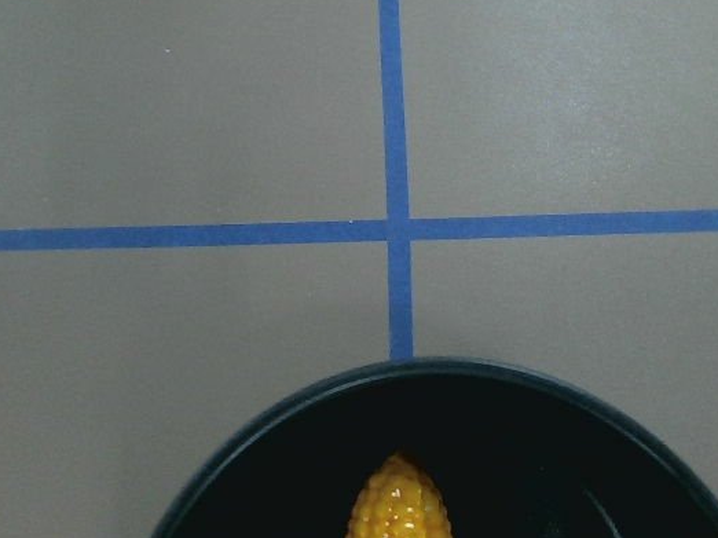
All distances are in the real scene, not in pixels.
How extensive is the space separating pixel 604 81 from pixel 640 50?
0.025m

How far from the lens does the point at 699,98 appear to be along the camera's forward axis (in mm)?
286

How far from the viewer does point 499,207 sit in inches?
11.00

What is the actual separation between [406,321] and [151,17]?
0.657ft

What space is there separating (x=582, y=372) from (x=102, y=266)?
8.35 inches

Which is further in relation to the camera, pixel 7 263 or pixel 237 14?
pixel 237 14

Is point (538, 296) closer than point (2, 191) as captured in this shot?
Yes

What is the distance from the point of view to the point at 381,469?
0.767 feet

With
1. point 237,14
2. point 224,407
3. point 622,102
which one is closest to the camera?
point 224,407

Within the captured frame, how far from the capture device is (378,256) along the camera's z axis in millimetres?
277

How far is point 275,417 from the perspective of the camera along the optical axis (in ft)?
0.652

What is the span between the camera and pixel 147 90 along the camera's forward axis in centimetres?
30.9

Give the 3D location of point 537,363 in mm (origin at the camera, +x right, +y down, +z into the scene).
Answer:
(73, 39, 259)

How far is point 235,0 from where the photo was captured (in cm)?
32.0

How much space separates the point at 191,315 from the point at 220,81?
0.376 feet

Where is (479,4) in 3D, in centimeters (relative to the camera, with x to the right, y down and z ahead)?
(5.9, -13.0, 30.9)

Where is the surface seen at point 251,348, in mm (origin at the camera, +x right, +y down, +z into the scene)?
(-46, 34, 271)

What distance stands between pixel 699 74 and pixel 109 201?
0.917ft

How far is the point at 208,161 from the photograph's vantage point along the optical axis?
29.7cm

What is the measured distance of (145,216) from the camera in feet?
0.956

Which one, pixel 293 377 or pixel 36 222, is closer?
pixel 293 377

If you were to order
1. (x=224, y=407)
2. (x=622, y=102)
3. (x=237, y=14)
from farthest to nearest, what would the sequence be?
(x=237, y=14)
(x=622, y=102)
(x=224, y=407)

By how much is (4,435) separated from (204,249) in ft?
0.366
